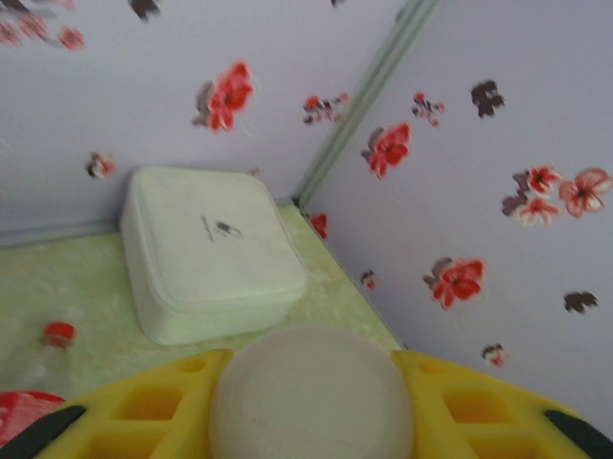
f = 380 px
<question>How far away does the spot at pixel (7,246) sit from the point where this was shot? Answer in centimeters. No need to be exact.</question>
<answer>48 cm</answer>
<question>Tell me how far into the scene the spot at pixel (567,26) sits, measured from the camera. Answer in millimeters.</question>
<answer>503 mm</answer>
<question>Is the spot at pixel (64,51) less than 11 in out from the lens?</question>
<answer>No</answer>
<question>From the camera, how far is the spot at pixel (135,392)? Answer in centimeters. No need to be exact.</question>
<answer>7 cm</answer>
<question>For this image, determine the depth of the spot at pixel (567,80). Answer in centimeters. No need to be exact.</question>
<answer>51 cm</answer>
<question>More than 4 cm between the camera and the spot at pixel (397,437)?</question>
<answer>Yes</answer>
